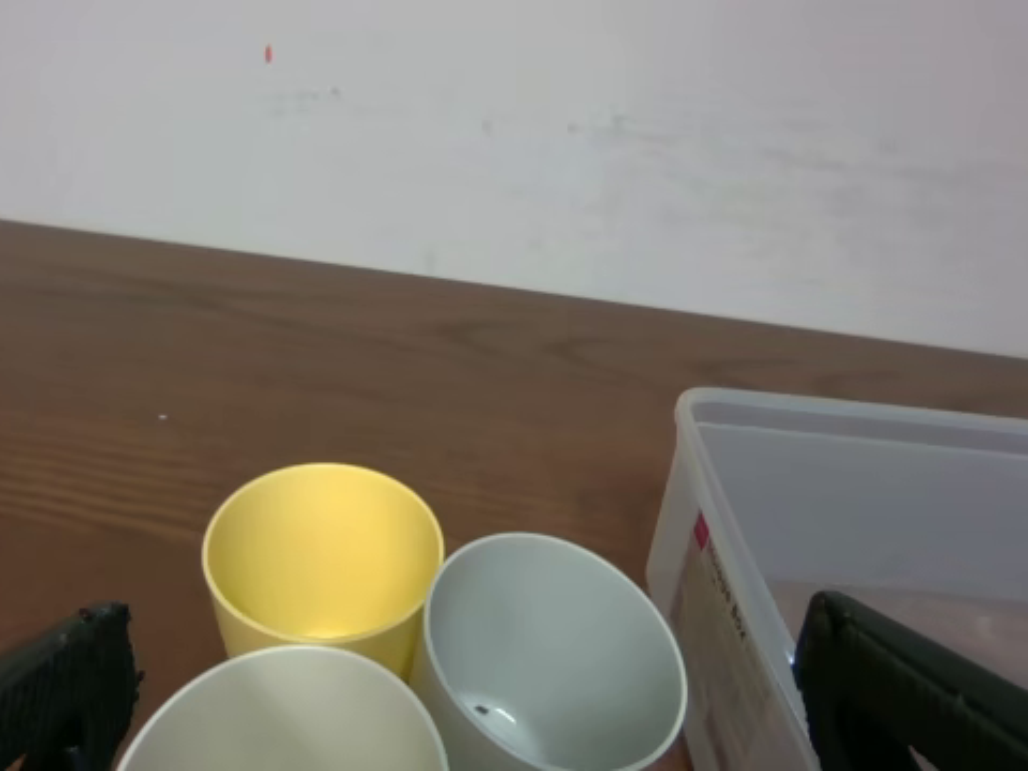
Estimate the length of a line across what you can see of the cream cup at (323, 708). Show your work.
Physical size ≈ 6.4 cm
Endpoints: (159, 708), (425, 708)
Apparent size = 425 - 159 = 266 px
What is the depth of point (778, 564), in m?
0.339
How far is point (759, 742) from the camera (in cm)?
20.1
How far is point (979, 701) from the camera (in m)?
0.062
